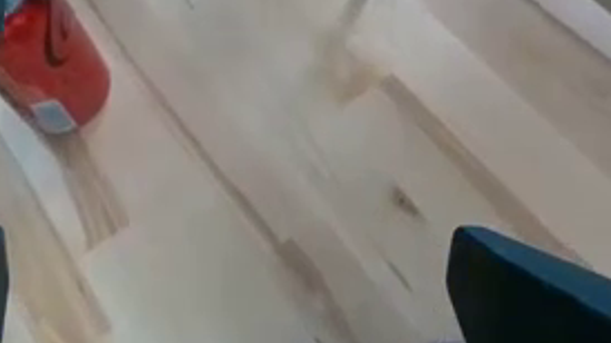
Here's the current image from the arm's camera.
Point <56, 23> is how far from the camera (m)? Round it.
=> 0.38 metres.
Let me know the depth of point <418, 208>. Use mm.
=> 418 millimetres.
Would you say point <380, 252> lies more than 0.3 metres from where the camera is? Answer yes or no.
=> Yes.
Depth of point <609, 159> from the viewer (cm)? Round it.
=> 42 centimetres.
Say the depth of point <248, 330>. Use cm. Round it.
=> 40 centimetres.
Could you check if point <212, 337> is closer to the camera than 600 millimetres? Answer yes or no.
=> Yes.
